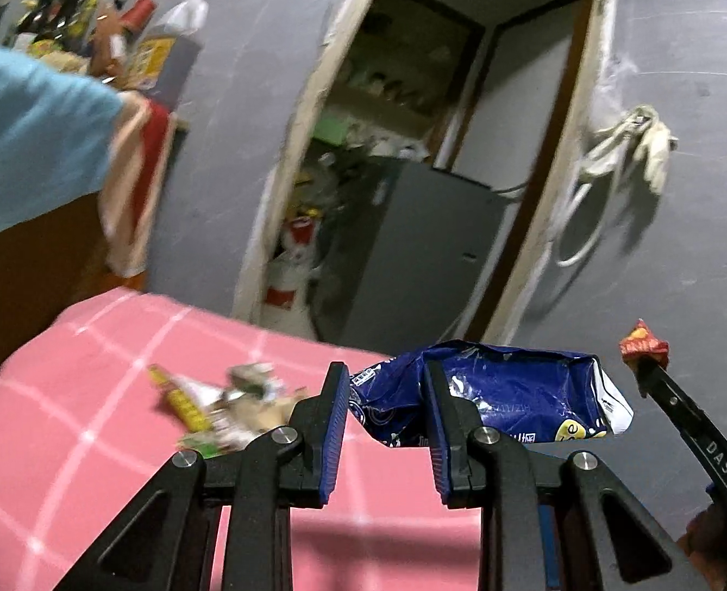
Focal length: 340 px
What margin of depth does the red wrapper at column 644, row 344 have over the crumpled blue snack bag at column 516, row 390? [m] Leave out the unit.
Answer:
0.033
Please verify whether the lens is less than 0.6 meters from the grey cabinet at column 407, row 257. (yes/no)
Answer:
No
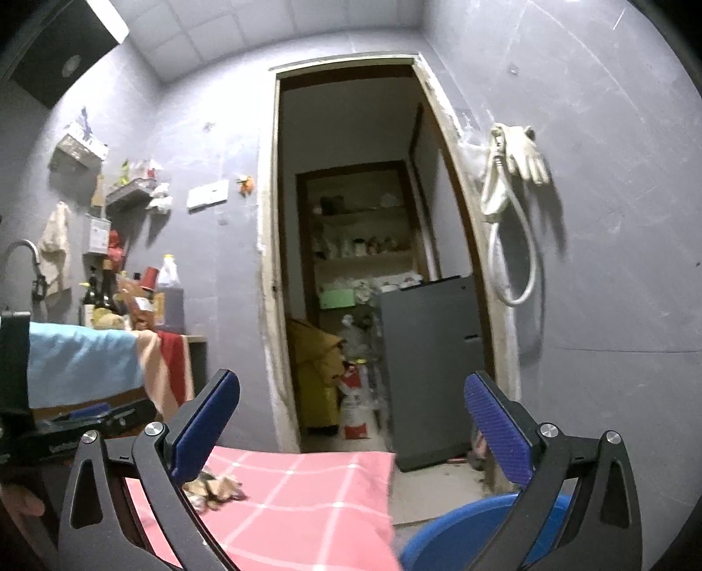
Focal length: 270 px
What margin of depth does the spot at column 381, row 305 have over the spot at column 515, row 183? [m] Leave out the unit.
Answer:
0.418
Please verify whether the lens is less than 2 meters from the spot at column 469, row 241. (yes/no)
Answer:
Yes
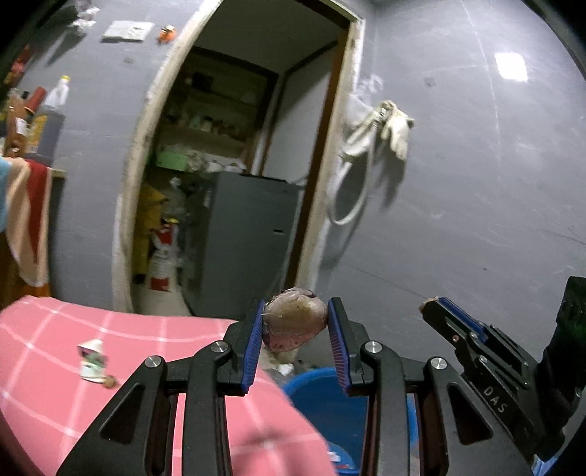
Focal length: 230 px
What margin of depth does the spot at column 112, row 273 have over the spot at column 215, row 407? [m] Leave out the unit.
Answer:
0.472
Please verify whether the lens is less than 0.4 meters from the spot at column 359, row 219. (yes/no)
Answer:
No
